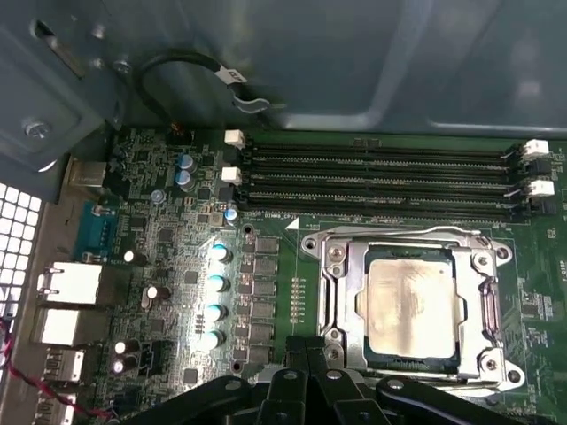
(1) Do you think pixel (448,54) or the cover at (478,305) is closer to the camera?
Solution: Pixel (448,54)
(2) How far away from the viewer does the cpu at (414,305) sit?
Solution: 16.0 cm
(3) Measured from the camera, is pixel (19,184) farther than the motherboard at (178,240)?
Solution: No
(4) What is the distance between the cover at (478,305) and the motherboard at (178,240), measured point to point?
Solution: 14.8 cm
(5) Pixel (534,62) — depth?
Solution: 13.4 cm
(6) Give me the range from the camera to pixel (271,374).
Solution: 11.7 cm
